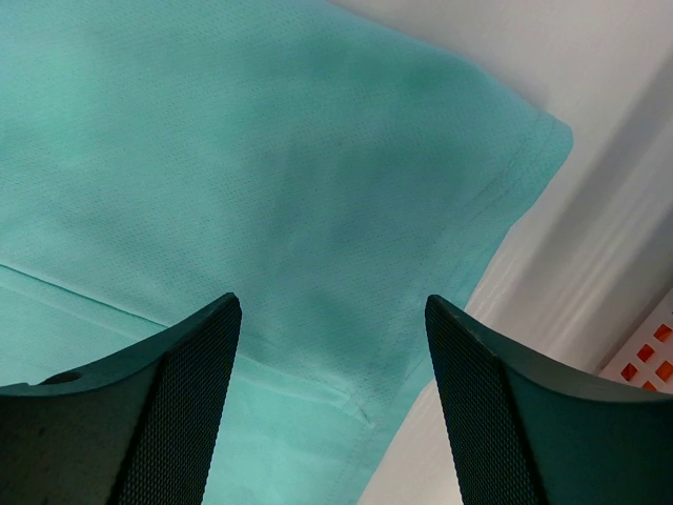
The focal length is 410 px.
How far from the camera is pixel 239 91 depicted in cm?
14.7

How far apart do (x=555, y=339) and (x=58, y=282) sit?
0.726 feet

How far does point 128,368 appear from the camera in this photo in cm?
7.9

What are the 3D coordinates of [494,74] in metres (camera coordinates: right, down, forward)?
(0.057, -0.065, 0.149)

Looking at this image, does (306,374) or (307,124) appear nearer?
(307,124)

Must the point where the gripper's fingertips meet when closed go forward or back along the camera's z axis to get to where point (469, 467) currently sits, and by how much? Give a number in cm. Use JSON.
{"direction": "back", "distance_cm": 5.0}

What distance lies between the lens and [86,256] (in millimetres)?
168

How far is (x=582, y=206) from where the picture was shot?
6.59 inches

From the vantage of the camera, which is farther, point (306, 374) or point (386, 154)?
point (306, 374)

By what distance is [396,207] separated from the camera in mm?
163

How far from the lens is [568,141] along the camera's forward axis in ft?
0.485

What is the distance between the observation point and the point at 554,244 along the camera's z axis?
17.3 centimetres

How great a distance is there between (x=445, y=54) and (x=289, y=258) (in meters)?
0.095

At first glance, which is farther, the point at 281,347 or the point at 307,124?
the point at 281,347

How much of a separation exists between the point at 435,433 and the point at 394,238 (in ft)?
0.355

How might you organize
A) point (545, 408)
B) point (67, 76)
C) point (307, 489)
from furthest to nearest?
point (307, 489)
point (67, 76)
point (545, 408)

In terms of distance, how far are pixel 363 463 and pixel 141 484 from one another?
0.154 meters

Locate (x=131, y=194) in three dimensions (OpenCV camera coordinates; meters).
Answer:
(-0.080, -0.023, 0.160)

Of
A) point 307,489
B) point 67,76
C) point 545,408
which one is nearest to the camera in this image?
point 545,408

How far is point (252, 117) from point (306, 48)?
0.100 feet

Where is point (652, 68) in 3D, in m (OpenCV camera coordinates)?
(0.115, -0.067, 0.150)

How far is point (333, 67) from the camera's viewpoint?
0.145 metres

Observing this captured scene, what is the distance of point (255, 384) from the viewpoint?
0.618 feet

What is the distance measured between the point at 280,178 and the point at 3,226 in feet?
0.373

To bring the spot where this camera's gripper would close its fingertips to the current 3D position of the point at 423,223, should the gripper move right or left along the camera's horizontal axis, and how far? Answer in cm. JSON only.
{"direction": "right", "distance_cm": 3.7}

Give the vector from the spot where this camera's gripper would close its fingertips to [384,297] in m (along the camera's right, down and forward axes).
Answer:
(0.022, 0.001, 0.025)

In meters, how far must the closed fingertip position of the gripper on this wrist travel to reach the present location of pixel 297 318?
0.032
